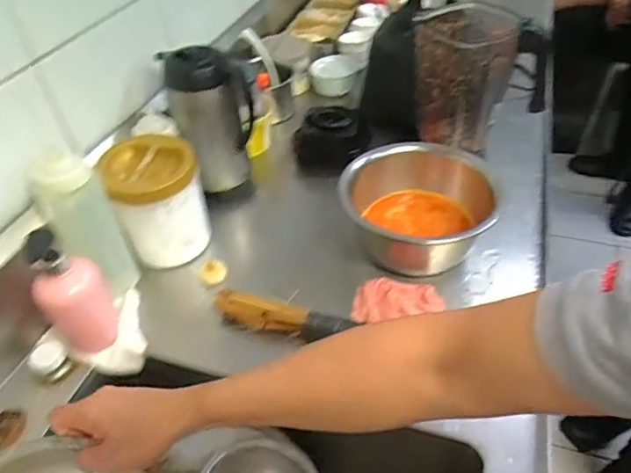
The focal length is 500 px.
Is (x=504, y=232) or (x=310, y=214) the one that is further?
(x=310, y=214)

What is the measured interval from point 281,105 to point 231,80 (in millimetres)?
348

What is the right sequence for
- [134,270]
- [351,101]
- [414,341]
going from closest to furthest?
[414,341]
[134,270]
[351,101]

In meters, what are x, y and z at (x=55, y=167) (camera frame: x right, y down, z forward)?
(-0.325, -0.086, 0.629)

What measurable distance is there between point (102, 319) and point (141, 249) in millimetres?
142

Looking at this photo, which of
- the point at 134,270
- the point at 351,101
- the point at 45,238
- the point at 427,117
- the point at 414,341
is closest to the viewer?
the point at 414,341

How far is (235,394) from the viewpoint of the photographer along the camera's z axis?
424mm

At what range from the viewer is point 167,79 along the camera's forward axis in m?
0.81

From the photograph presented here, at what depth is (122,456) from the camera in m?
0.44

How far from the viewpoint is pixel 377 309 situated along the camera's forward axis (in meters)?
0.71

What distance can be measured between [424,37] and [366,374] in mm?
636

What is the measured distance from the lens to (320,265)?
939 millimetres

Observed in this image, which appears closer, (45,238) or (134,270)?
(45,238)

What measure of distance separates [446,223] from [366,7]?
80.0cm

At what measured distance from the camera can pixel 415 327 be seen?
1.250 feet

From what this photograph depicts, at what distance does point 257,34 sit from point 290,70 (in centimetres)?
10.5

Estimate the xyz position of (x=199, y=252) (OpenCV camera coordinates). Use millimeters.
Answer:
(-187, 26, 812)

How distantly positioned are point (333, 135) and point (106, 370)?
55.4 centimetres

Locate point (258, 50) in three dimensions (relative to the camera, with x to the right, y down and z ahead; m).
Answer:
(-0.126, -0.412, 1.113)

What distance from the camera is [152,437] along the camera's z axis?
0.44m

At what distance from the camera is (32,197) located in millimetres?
643

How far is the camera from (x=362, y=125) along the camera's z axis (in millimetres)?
971

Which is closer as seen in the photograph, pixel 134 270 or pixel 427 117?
pixel 134 270
